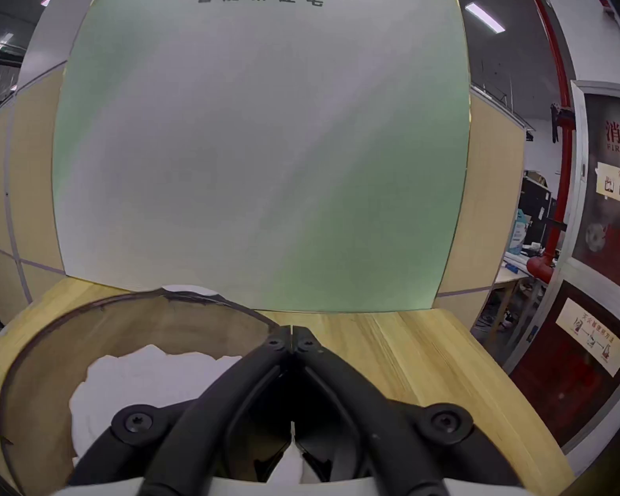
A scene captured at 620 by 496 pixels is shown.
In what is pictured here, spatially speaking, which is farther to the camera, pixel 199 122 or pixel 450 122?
pixel 450 122

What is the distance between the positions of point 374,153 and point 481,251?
0.555m

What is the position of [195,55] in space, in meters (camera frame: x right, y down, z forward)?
(-0.234, -0.406, 0.309)

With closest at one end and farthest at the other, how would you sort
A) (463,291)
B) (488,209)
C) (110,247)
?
(110,247) < (488,209) < (463,291)

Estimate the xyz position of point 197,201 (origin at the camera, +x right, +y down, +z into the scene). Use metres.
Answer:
(-0.235, -0.096, 0.422)

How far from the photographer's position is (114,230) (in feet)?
1.334

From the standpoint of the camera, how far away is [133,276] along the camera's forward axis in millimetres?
454

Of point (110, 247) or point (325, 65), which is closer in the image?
point (325, 65)

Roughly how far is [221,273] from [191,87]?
417mm

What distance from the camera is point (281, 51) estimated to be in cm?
34.0

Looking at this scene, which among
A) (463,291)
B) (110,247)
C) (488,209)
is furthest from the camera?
(463,291)

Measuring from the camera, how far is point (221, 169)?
16.10 inches

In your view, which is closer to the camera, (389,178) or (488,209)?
(389,178)

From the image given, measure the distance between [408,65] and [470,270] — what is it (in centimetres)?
66.5

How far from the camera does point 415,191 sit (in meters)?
0.480

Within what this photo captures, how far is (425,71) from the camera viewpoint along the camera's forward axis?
0.382 metres

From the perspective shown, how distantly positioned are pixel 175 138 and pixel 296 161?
0.858 feet

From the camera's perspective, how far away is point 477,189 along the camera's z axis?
0.551 metres

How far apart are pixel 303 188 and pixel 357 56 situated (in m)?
0.326

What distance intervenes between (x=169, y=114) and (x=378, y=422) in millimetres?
539

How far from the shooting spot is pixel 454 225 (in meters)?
0.526

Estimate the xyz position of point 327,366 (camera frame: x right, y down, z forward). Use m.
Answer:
(0.007, 0.043, 0.075)

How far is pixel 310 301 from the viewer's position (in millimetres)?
539
